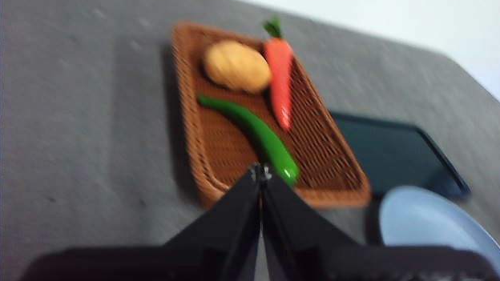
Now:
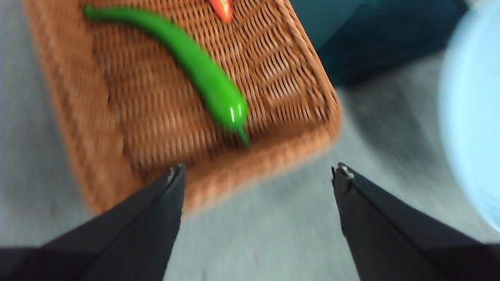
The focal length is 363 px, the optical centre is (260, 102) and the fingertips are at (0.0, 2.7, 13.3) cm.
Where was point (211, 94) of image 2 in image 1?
[273, 158]
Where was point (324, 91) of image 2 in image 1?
[357, 171]
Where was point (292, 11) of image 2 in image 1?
[335, 126]
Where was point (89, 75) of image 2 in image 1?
[201, 125]
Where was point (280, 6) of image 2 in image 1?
[328, 121]
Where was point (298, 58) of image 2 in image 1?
[338, 152]
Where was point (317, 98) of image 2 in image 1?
[351, 176]
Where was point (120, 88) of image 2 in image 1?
[212, 144]
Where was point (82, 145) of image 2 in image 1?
[201, 145]
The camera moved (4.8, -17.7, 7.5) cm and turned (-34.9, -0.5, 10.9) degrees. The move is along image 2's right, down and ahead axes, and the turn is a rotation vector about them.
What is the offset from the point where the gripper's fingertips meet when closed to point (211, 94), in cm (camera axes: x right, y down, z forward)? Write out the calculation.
In image 1: (273, 158)
Lens distortion: small
Corrected for the turn = (273, 158) rotated by (34.9, 0.5, -10.9) degrees = (266, -79)
Shift in y = -79 - 94 = -173 px
Pixels from centre = -79 - 102 = -181 px
Depth = (focal length * move down - pixels from centre * move ahead) / shift = (363 * (-17.7) - (-181) * 7.5) / (-173) = (-6425.1 - (-1357.5)) / (-173) = -5067.6 / (-173) = 29.3 cm
Right of the camera = (x - centre x) * depth / focal length = (211 - 260) * 29.3 / 363 = -4.0 cm
Down from the camera = (y - centre y) * depth / focal length = (94 - 102) * 29.3 / 363 = -0.6 cm
From the fingertips = (right, down, depth) - fingertips = (-4.0, -0.6, 29.3) - (0.0, 2.7, 13.3) = (-4.0, -3.3, 16.0) cm
Between the fingers? no
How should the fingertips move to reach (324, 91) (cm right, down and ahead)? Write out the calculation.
In image 1: (357, 171)
Lens distortion: small
Corrected for the turn = (357, 171) rotated by (34.9, 0.5, -10.9) degrees = (359, -83)
Shift in y = -83 - 91 = -174 px
Pixels from centre = -83 - 102 = -185 px
Depth = (focal length * move down - pixels from centre * move ahead) / shift = (363 * (-17.7) - (-185) * 7.5) / (-174) = (-6425.1 - (-1387.5)) / (-174) = -5037.6 / (-174) = 29.0 cm
Right of the camera = (x - centre x) * depth / focal length = (324 - 260) * 29.0 / 363 = 5.1 cm
Down from the camera = (y - centre y) * depth / focal length = (91 - 102) * 29.0 / 363 = -0.9 cm
From the fingertips = (right, down, depth) - fingertips = (5.1, -0.9, 29.0) - (0.0, 2.7, 13.3) = (5.1, -3.6, 15.7) cm
Between the fingers? no
